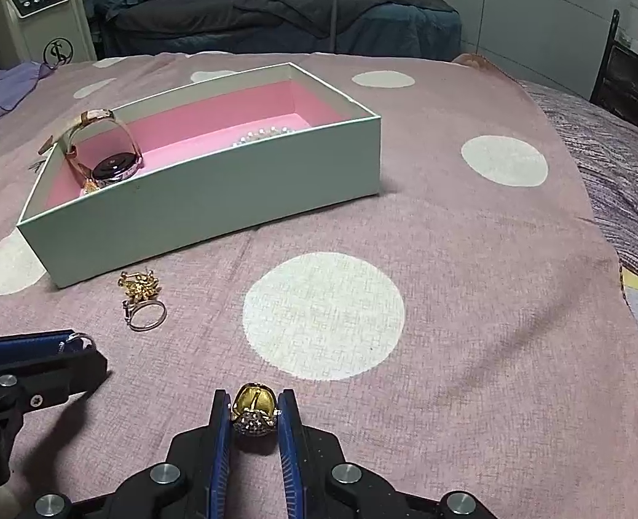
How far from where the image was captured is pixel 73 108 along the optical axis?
0.36 metres

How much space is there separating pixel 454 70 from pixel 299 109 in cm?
25.5

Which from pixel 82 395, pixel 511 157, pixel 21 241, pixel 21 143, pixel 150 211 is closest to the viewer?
pixel 82 395

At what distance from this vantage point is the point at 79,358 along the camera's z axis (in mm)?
120

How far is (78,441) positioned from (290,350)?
0.10 m

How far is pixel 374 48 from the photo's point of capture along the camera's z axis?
0.84 metres

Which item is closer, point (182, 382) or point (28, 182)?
point (182, 382)

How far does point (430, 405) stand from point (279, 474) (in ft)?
0.19

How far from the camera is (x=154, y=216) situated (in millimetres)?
177

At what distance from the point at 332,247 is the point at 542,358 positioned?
0.11m

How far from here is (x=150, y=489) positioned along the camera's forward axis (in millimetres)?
63

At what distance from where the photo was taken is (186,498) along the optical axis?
6.5 cm

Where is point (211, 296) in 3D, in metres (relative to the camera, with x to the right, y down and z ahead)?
(-0.049, 0.017, 0.168)

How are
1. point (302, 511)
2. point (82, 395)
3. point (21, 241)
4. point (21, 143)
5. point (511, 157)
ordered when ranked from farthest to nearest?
point (21, 143) → point (511, 157) → point (21, 241) → point (82, 395) → point (302, 511)

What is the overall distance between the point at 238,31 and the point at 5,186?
0.88 meters

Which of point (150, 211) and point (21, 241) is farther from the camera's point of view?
point (21, 241)

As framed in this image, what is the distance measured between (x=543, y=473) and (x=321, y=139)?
176 millimetres

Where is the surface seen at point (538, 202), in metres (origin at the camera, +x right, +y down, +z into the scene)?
(0.142, -0.039, 0.212)

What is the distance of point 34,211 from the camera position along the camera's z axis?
6.56 inches

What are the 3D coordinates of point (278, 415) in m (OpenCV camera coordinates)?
(-0.012, 0.049, 0.112)

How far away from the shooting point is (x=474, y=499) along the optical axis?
6.7 cm

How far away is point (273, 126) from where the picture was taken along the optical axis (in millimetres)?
303

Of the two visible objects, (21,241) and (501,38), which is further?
(501,38)
